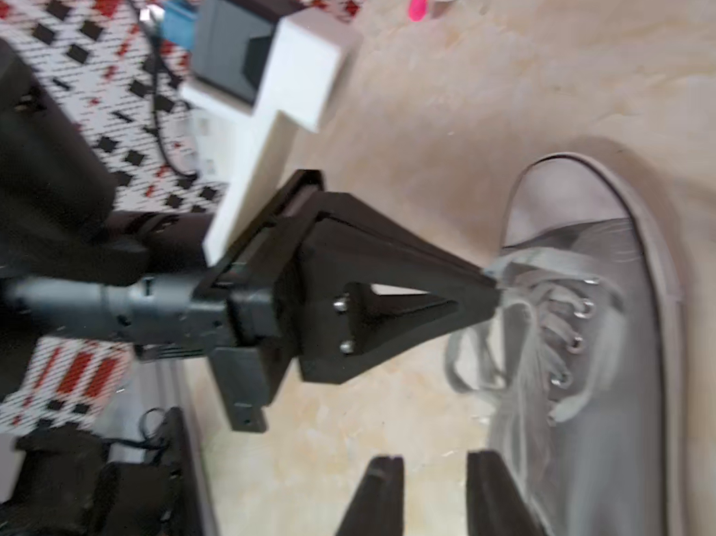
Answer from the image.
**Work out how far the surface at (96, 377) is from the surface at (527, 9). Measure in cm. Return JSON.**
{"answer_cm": 75.5}

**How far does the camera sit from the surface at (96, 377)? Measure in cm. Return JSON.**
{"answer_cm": 77.1}

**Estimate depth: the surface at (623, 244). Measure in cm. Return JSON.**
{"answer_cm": 20.6}

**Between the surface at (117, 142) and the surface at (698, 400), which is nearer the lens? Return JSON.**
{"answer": "surface at (698, 400)"}

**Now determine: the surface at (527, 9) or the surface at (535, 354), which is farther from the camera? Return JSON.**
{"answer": "surface at (527, 9)"}

